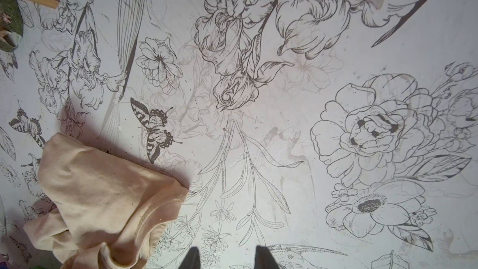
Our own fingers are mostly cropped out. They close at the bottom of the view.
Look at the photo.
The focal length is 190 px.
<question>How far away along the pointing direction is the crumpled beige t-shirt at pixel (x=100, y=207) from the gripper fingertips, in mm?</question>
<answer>144 mm</answer>
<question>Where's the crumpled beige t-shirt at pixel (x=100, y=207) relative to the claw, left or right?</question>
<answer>left</answer>
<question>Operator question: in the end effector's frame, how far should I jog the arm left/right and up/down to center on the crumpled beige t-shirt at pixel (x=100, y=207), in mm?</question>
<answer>left: 181 mm, down: 101 mm</answer>
